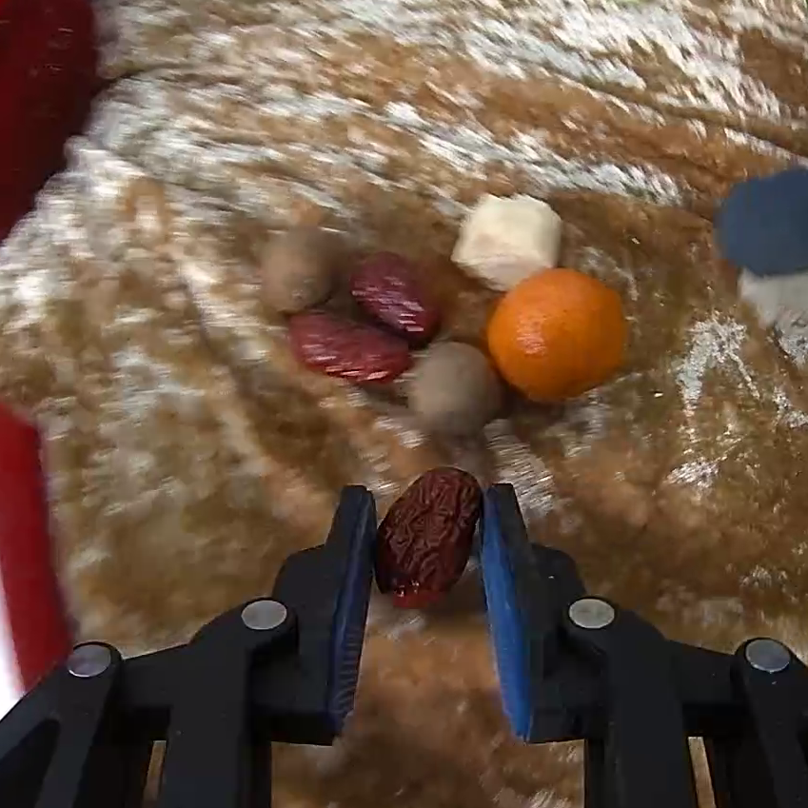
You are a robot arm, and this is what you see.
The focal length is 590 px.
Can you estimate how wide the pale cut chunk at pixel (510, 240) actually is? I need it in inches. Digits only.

1.1

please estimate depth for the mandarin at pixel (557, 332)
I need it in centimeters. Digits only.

13.1

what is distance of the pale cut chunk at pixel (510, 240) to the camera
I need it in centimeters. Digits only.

14.5

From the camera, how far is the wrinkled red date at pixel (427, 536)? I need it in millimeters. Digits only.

109

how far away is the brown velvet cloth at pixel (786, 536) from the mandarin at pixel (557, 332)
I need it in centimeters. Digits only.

8.8

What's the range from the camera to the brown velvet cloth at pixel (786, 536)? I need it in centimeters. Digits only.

13.2

